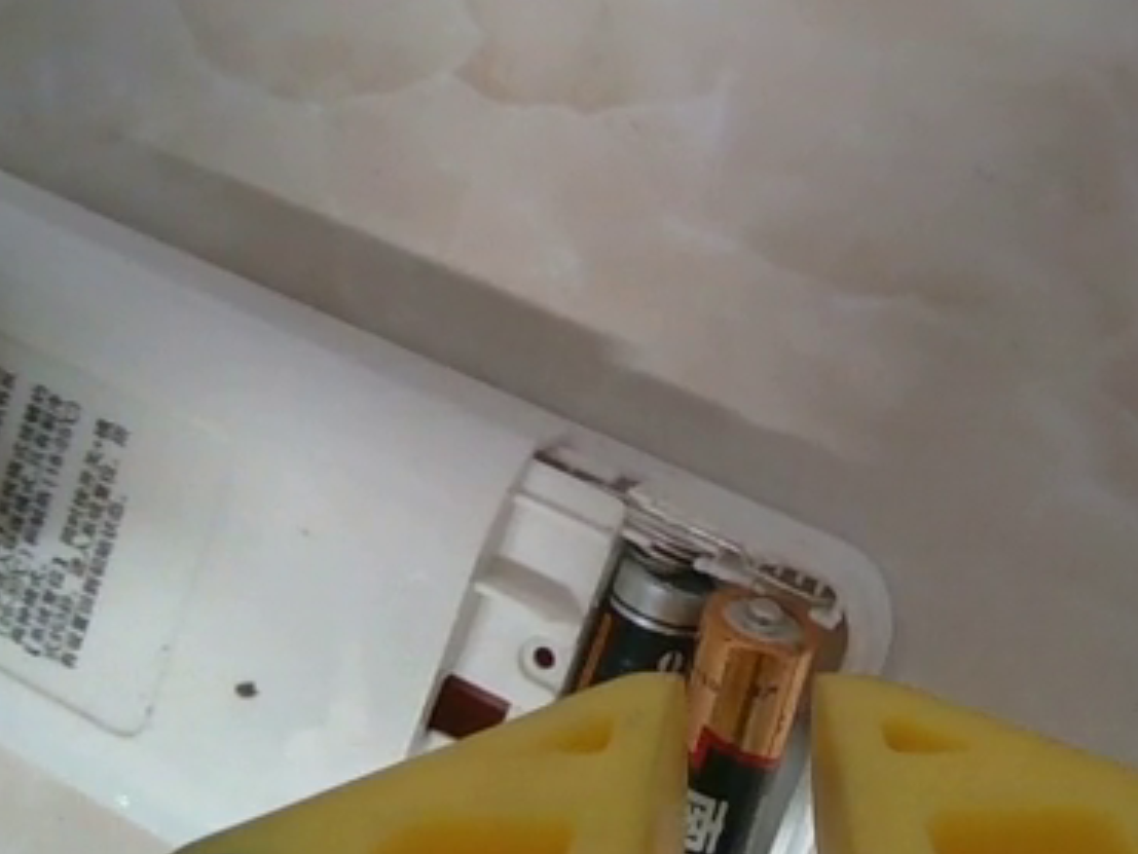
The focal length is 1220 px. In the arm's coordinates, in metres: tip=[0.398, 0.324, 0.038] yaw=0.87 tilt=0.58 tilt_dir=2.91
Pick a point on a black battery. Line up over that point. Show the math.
Black battery: at (760, 661)
Where the gripper would land: (794, 685)
Gap right in the image: about -0.003 m
Gap up in the image: about 0.002 m
Image right, in the arm's axes = (cos(yaw), sin(yaw)) = (cos(0.87), sin(0.87)) = (0.645, 0.764)
Image up, in the arm's axes = (-sin(yaw), cos(yaw)) = (-0.764, 0.645)
Move = gap right * image right + gap up * image up = -0.003 * (0.645, 0.764) + 0.002 * (-0.764, 0.645) = (-0.003, -0.001) m
Goal = tip + move = (0.398, 0.324) + (-0.003, -0.001) = (0.395, 0.323) m
Length of the move = sqrt((-0.003)^2 + (-0.001)^2) = 0.003 m
Already lined up (within 0.02 m)? 0.003 < 0.02, so yes
